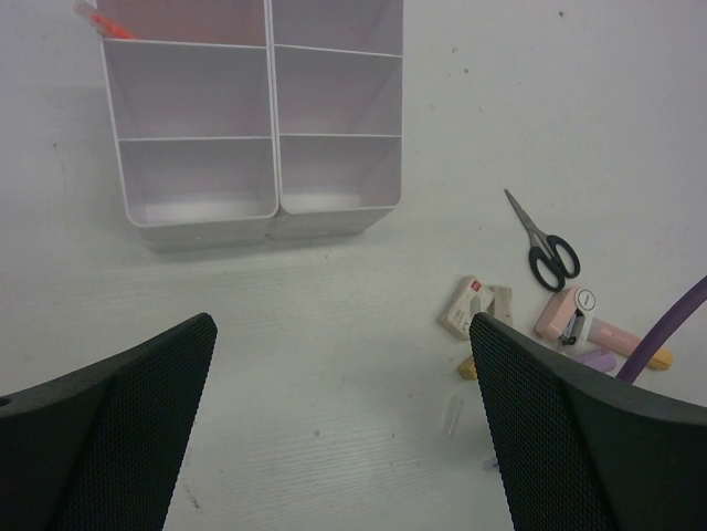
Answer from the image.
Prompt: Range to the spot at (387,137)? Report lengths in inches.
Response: About 12.3 inches.

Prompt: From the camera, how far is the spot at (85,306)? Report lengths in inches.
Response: 12.1 inches.

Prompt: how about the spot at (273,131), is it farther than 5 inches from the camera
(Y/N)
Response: Y

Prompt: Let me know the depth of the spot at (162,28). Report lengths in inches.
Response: Approximately 10.9 inches.

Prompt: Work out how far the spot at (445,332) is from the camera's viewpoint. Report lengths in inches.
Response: Its depth is about 15.5 inches.

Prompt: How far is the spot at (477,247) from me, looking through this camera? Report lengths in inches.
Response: I'd estimate 16.8 inches.

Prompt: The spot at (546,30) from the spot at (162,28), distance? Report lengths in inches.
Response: My estimate is 18.1 inches.

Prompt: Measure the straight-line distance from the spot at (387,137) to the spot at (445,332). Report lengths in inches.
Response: Roughly 7.2 inches.

